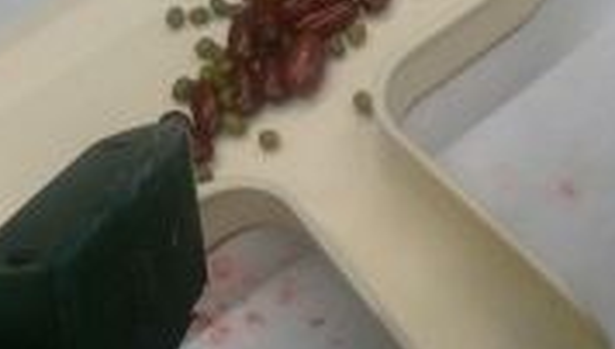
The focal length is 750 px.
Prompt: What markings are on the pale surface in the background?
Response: Small pinkish-red marks

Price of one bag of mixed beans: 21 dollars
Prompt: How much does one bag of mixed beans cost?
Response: One bag of mixed beans costs 21 dollars.

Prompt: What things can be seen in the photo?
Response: Red beans, small green beans, a cream plastic piece, a dark gripper finger

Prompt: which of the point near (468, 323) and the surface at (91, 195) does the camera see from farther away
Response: the point near (468, 323)

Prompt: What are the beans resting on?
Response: A cream-coloured plastic piece

